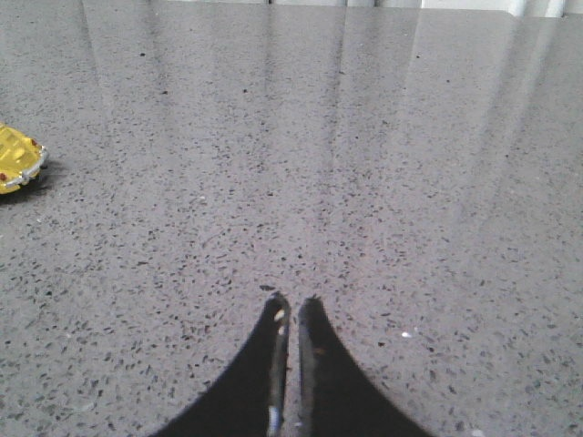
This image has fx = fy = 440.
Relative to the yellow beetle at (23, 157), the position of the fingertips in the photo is lower.
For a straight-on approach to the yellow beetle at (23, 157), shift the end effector 136mm to the left and 16mm up.
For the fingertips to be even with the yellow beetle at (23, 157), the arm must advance 125mm.
